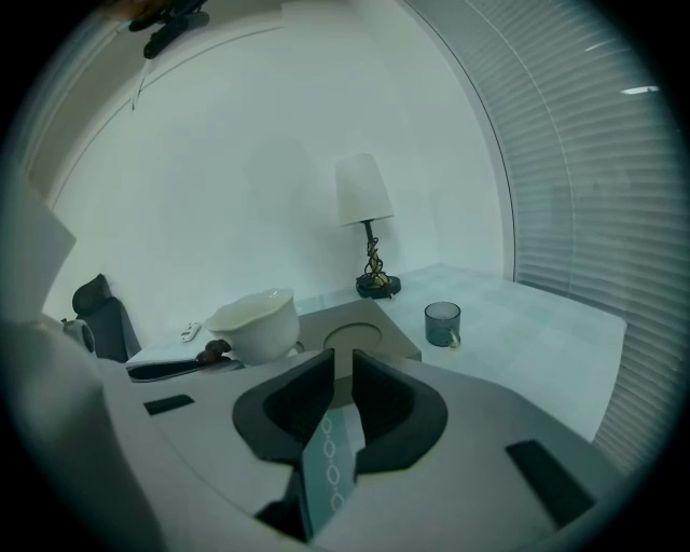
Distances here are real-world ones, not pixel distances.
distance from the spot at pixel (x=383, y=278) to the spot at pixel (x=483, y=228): 13 inches.
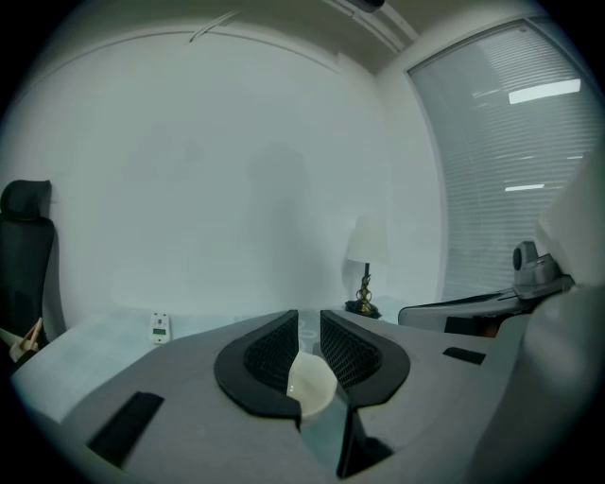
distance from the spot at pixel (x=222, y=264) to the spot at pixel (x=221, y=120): 19 inches.
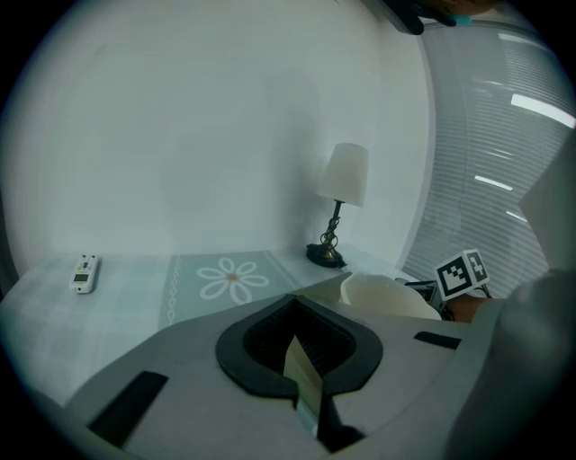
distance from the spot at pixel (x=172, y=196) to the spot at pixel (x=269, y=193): 10 inches.
